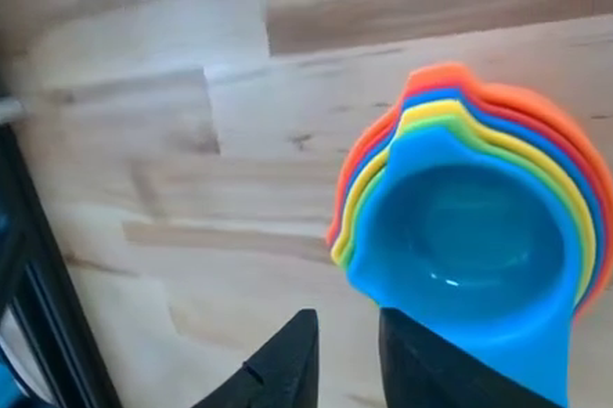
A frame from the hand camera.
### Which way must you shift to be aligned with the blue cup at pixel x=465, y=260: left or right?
right

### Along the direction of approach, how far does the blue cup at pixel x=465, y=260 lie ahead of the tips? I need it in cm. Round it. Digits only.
4

